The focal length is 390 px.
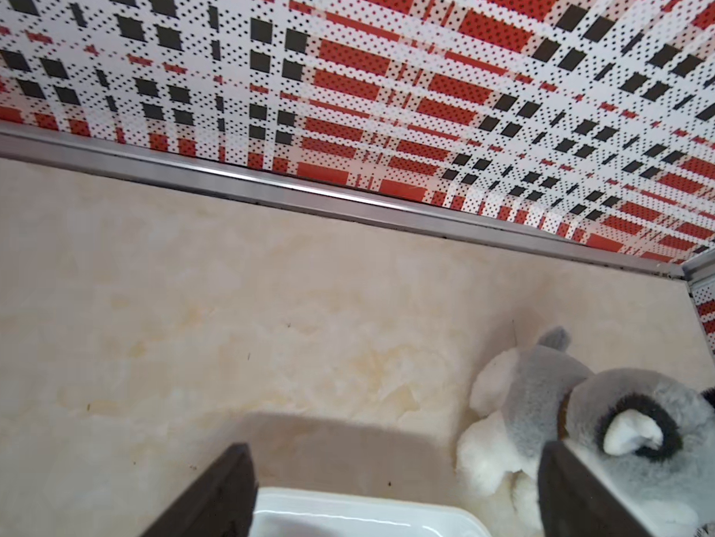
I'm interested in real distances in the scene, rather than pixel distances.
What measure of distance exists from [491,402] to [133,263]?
388 millimetres

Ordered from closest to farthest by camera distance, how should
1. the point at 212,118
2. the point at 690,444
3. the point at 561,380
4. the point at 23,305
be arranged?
the point at 690,444, the point at 561,380, the point at 23,305, the point at 212,118

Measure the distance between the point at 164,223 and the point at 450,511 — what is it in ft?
1.26

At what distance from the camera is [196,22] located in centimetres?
34.5

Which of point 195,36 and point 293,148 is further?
point 293,148

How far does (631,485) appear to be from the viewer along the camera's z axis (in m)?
0.25

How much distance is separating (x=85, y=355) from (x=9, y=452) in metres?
0.08

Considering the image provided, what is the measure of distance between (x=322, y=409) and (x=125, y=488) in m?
0.17

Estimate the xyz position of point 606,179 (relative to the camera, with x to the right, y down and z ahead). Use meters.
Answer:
(0.350, -0.117, 0.508)

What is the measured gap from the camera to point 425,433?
1.366 ft

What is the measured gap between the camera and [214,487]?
0.275 feet

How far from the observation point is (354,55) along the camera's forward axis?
36.6 centimetres

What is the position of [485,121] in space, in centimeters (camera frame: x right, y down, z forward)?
(15.0, -16.1, 43.2)

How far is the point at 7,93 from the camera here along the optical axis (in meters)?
0.43

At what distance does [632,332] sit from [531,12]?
17.89 inches

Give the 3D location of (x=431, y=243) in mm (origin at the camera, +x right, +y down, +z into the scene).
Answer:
(101, -32, 513)

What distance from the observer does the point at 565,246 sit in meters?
0.59

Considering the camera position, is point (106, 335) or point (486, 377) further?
point (486, 377)

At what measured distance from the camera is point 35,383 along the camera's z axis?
35.7 centimetres

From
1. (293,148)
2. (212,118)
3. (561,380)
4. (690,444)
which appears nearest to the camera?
(690,444)

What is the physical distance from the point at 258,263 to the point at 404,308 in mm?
175

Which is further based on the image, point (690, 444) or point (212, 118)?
point (212, 118)

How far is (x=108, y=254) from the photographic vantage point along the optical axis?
0.41 m
